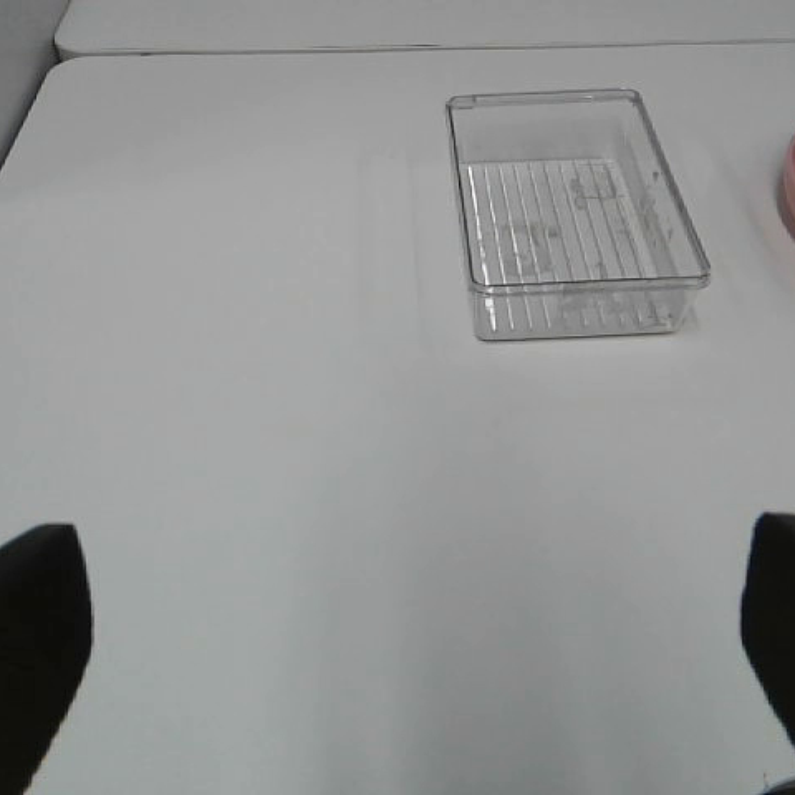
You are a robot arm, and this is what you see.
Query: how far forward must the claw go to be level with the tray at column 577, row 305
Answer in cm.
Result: 34.3 centimetres
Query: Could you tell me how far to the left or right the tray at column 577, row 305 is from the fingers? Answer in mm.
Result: right: 97 millimetres
